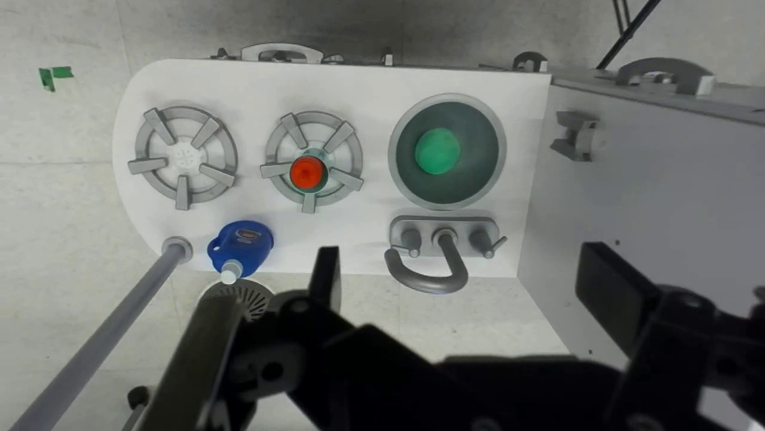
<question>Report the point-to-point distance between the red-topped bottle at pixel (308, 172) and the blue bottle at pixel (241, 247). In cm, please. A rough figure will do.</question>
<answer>14 cm</answer>
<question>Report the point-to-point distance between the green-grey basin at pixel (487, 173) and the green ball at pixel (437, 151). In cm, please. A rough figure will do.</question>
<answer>8 cm</answer>
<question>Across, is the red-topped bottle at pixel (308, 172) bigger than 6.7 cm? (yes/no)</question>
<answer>No</answer>
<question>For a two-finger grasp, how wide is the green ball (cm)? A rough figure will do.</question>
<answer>6 cm</answer>
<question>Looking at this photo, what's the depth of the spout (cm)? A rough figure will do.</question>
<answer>49 cm</answer>
